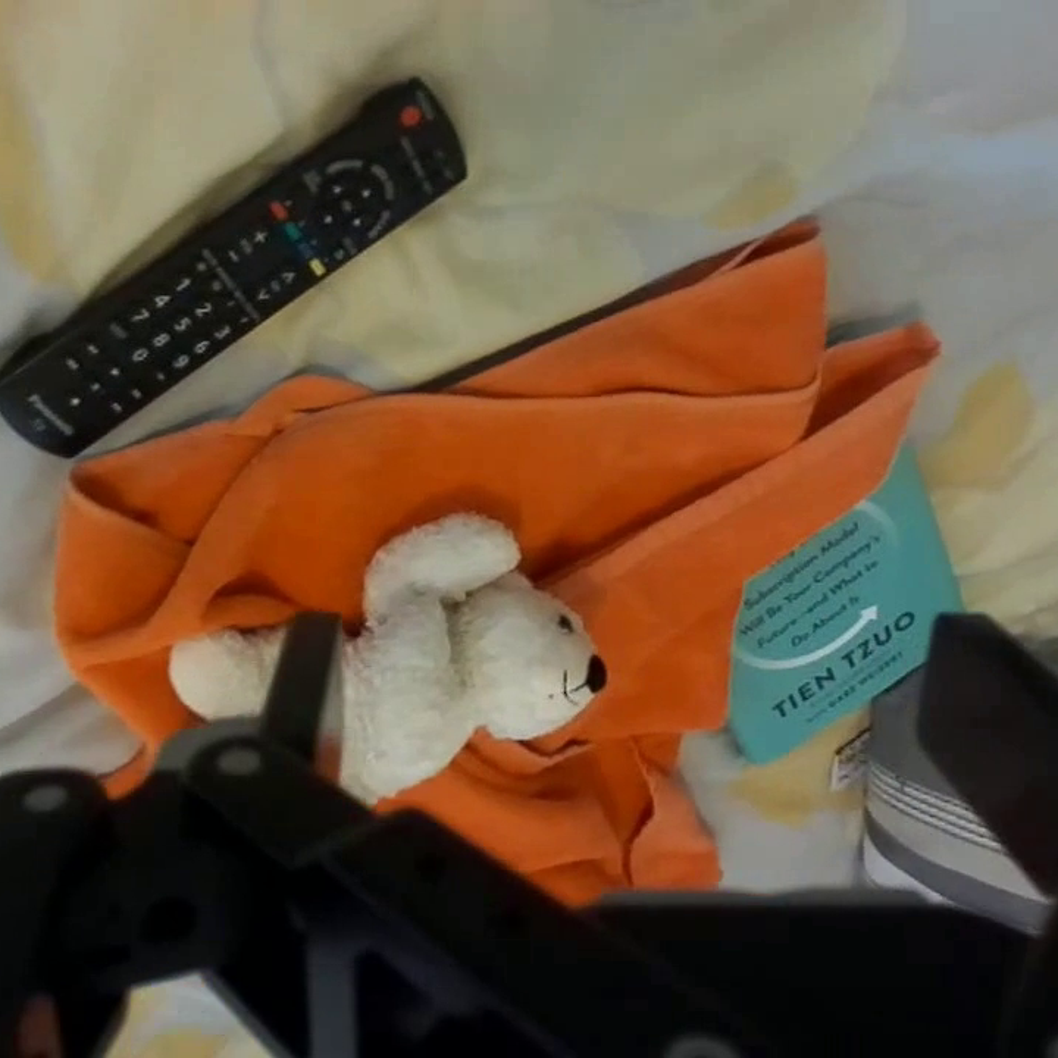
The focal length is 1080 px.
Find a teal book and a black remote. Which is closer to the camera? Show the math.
Teal book: pixel (847, 617), depth: about 63.0 cm
Black remote: pixel (231, 272), depth: about 44.0 cm
Depths: 44.0 < 63.0
Answer: black remote
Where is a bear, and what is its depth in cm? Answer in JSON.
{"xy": [413, 670], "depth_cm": 45.5}
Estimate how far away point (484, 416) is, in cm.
49.0
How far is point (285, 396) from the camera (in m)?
0.475
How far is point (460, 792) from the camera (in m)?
0.531
